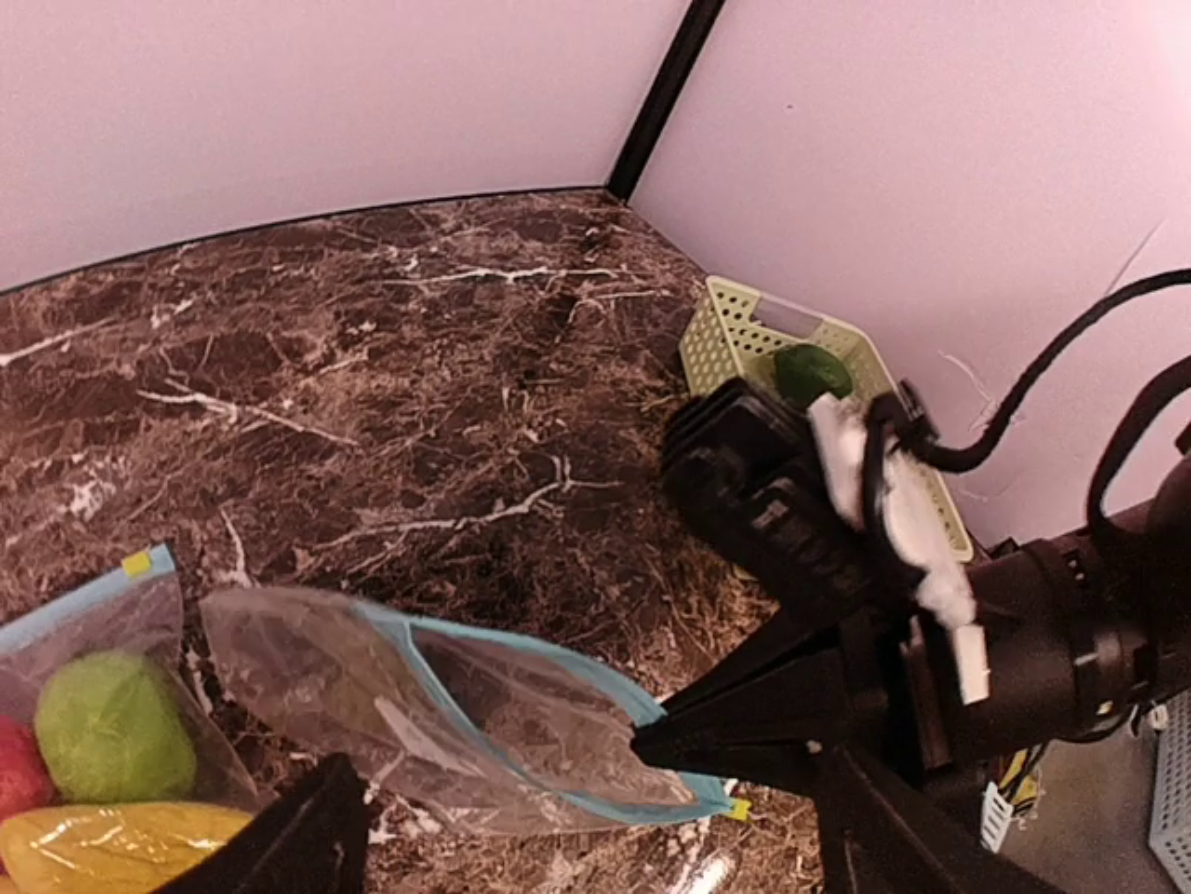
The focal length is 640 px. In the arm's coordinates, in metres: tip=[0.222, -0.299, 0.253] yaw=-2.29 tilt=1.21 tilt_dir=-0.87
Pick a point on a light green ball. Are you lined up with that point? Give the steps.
Light green ball: at (114, 740)
Going straight down, the gripper lands at: (410, 880)
Gap right in the image ~ -0.138 m
Gap up in the image ~ 0.023 m
Image right, in the arm's axes = (cos(yaw), sin(yaw)) = (cos(-2.29), sin(-2.29)) = (-0.659, -0.752)
Image up, in the arm's axes = (-sin(yaw), cos(yaw)) = (0.752, -0.659)
Move = gap right * image right + gap up * image up = -0.138 * (-0.659, -0.752) + 0.023 * (0.752, -0.659) = (0.108, 0.089) m
New position = tip + move = (0.222, -0.299) + (0.108, 0.089) = (0.330, -0.210) m
Length of the move = sqrt(0.108**2 + 0.089**2) = 0.140 m
Lined up (within 0.02 m)? 0.140 >= 0.02, so no
